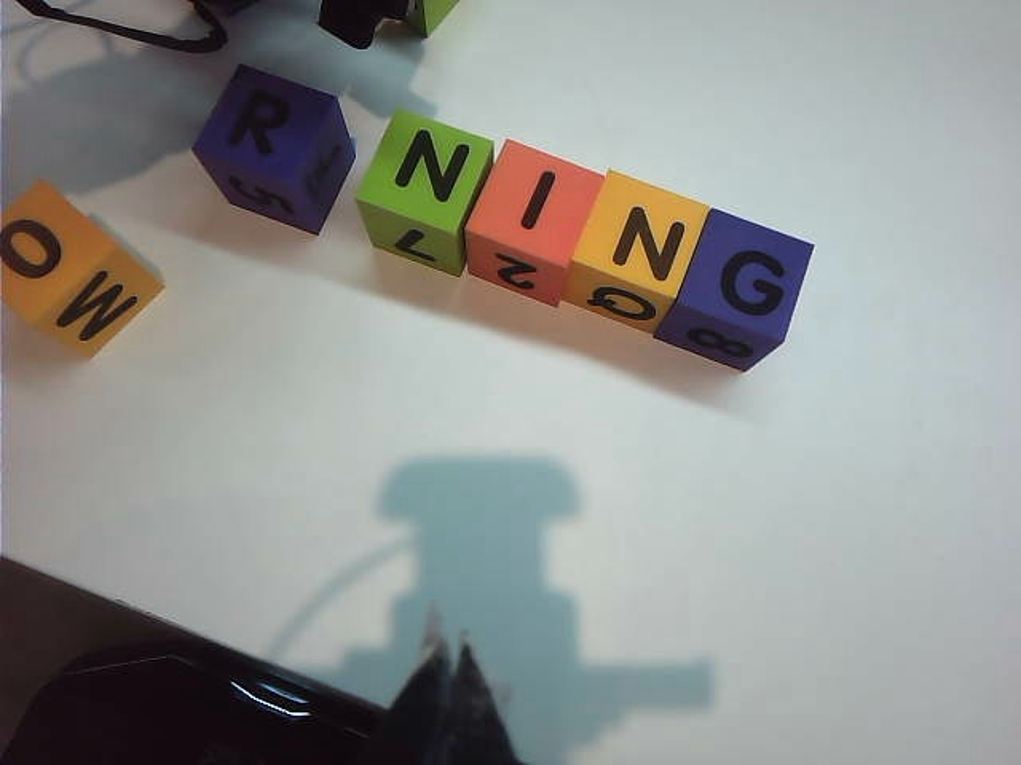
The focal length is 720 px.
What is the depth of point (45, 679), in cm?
103.8
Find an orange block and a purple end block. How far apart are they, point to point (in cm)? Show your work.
Orange block: pixel (536, 198), depth ~ 33.7 cm
Purple end block: pixel (275, 144), depth ~ 33.8 cm
Difference across the image ~ 12.4 cm
Depth difference = 33.8 - 33.7 = 0.1 cm
Straight-line distance = sqrt(difference across the image**2 + depth difference**2) = sqrt(12.4**2 + 0.1**2) = 12.4 cm
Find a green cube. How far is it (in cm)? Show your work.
Location: (426, 174)
Edge pixels: (401, 254), (447, 127)
Apparent size = sqrt((447 - 401)**2 + (254 - 127)**2) = 135 px
Actual size ~ 6.6 cm
Distance from the camera = focal length * actual size / apparent size = 720 * 6.6 / 135 = 35.2 cm
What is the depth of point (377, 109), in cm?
40.3
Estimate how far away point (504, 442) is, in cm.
35.9
